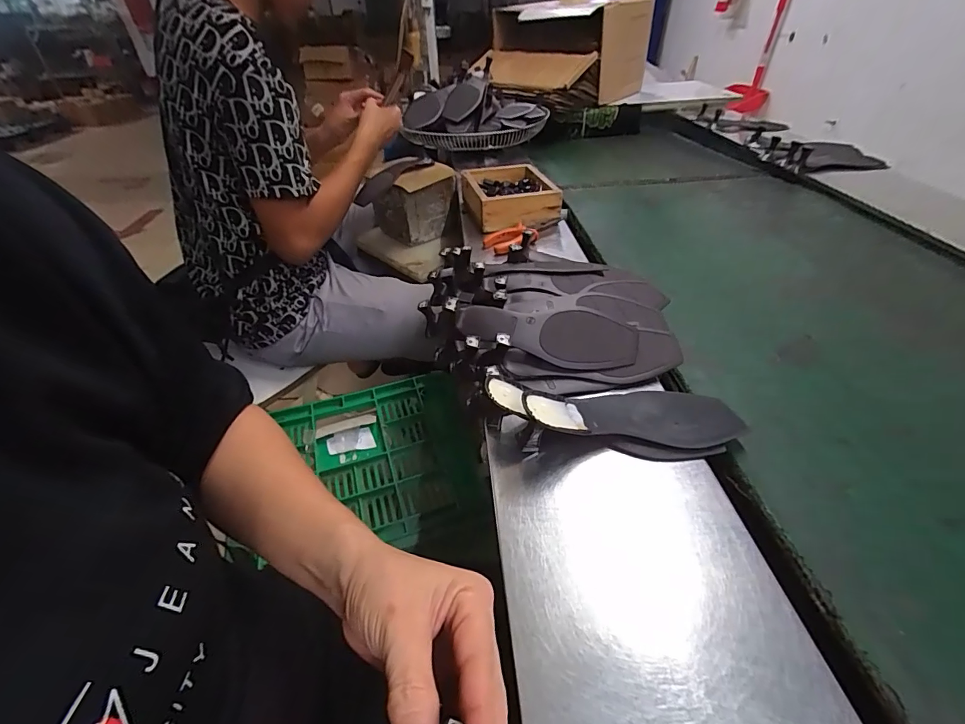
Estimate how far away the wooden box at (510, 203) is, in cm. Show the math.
Opposite edges: (464, 202), (562, 191)
Actual span ≈ 19.2 cm
Span in the image = sqrt((562 - 464)^2 + (202 - 191)^2) = 99 px
Focal length ≈ 430 px
Depth = focal length * actual span / span in the image = 430 * 19.2 / 99 = 83.4 cm
